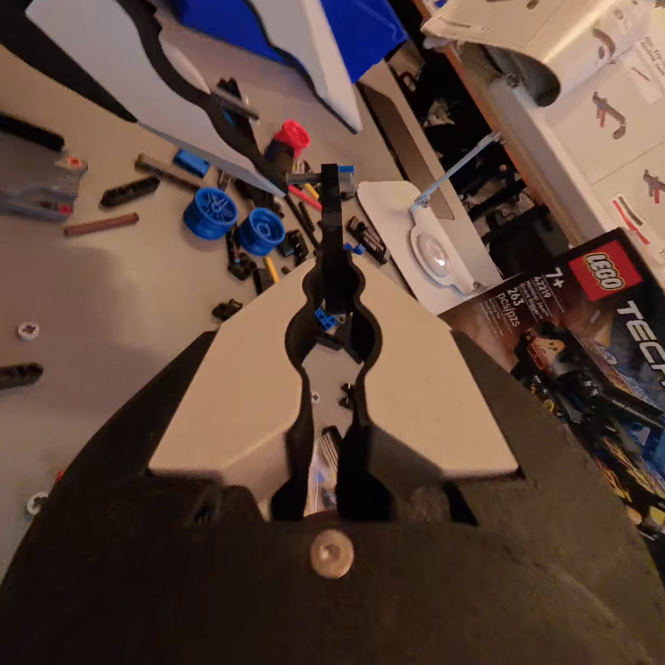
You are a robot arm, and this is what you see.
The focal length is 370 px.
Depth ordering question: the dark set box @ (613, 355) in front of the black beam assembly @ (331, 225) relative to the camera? No
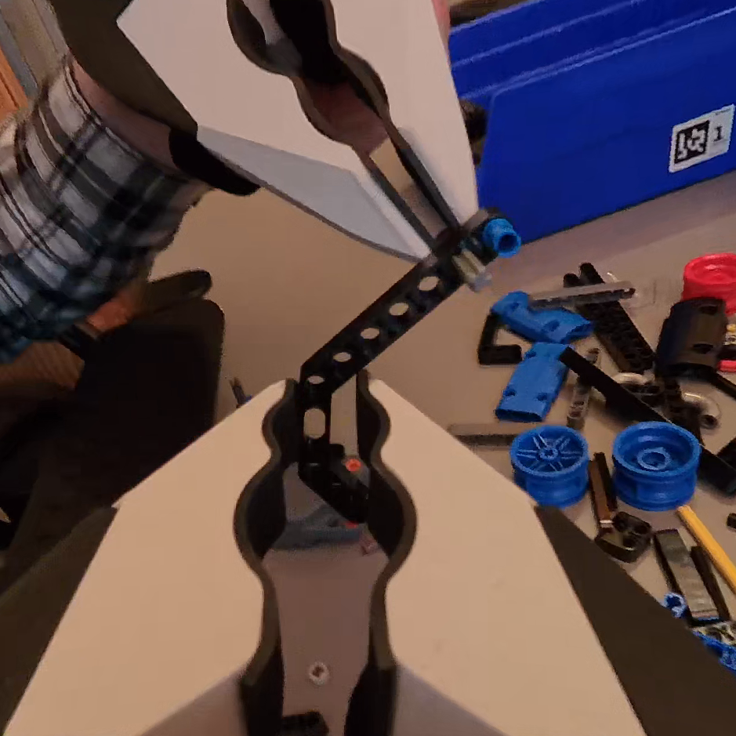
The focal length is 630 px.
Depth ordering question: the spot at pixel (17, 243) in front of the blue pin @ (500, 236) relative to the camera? No
